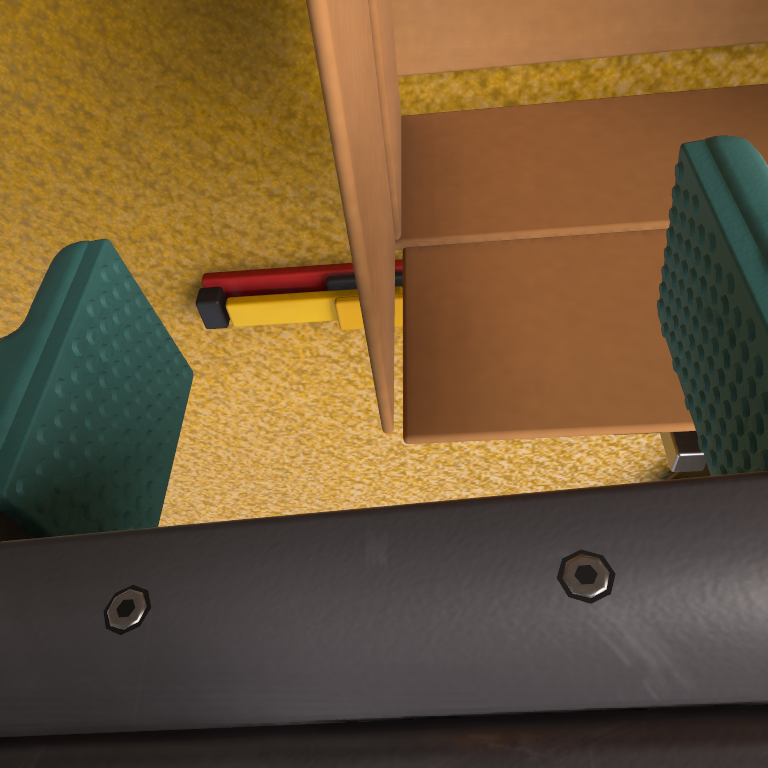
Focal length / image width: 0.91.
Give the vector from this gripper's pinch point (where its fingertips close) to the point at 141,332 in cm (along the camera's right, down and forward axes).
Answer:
(-4.7, 1.0, 0.1)

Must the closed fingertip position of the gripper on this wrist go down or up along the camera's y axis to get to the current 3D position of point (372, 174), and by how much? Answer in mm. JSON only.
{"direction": "up", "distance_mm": 27}

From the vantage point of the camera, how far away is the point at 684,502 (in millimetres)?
64

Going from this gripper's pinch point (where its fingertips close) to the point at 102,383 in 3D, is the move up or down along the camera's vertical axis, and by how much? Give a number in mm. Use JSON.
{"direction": "down", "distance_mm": 20}

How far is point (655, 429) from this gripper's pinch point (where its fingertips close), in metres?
0.087

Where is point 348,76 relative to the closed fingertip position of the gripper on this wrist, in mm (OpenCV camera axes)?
(-8, -34, -8)

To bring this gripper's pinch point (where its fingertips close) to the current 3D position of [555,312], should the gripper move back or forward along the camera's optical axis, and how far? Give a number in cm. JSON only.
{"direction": "forward", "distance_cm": 7.5}

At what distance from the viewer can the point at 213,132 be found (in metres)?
0.338

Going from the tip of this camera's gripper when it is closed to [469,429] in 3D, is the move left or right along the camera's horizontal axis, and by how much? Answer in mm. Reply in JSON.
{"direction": "right", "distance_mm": 20}

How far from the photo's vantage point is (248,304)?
0.393m

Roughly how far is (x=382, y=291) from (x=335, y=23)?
0.226ft

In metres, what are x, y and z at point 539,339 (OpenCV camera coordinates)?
(0.044, -0.013, 0.199)

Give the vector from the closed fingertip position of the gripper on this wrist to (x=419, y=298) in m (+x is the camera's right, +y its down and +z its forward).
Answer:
(0.009, -0.006, 0.085)

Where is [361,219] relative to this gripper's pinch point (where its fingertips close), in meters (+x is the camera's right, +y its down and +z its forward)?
(-0.006, -0.011, 0.001)

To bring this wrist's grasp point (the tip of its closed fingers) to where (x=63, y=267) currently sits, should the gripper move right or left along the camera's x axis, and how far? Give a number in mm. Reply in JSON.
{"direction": "left", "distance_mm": 56}

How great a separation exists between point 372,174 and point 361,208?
0.100 feet

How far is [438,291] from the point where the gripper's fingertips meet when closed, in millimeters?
88

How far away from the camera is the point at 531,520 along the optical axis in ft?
0.215

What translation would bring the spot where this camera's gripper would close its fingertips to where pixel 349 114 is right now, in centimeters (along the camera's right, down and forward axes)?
(-0.8, -2.6, -0.9)

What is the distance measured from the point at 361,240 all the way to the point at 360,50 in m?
0.044
